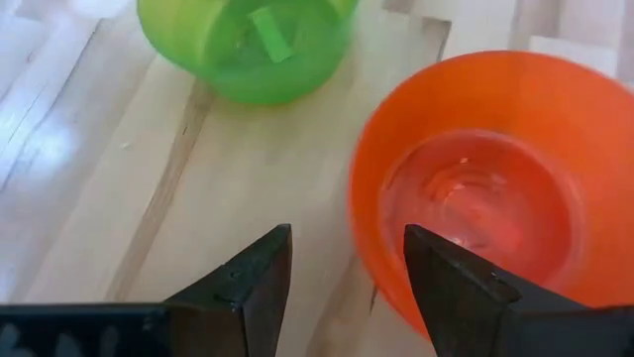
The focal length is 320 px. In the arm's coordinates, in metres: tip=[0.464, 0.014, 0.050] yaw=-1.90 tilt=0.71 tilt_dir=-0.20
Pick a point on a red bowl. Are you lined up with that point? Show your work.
Red bowl: pixel (475, 188)
Where the gripper would land if lowered vertically: (350, 241)
Offset right in the picture ≈ 0.061 m
Offset up in the picture ≈ 0.031 m
Picture right, in the arm's axes = (cos(yaw), sin(yaw)) = (cos(-1.90), sin(-1.90)) = (-0.323, -0.946)
Picture up, in the arm's axes = (-sin(yaw), cos(yaw)) = (0.946, -0.323)
Move = offset right × picture right + offset up × picture up = 0.061 × (-0.323, -0.946) + 0.031 × (0.946, -0.323) = (0.010, -0.068) m
Goal = tip + move = (0.464, 0.014) + (0.010, -0.068) = (0.474, -0.054) m
Distance to move = √(0.010² + (-0.068)²) = 0.069 m
Lined up (within 0.02 m)? 0.069 ≥ 0.02, so no
